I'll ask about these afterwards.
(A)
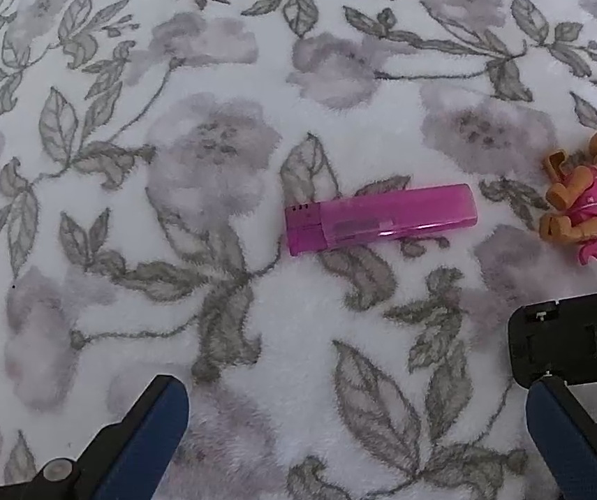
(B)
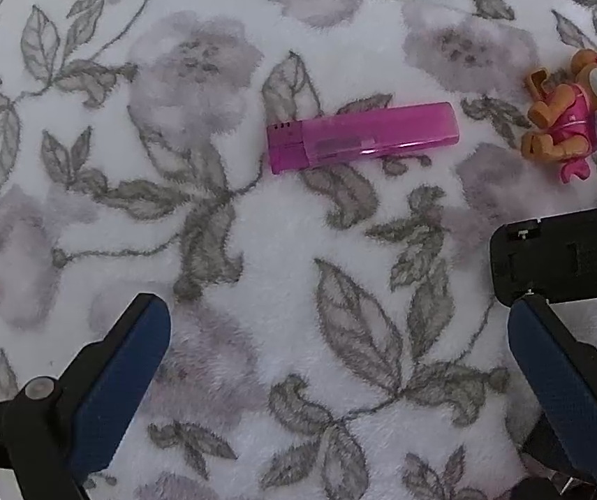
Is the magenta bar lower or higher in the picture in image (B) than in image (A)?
Higher
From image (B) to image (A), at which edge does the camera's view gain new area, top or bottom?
Top
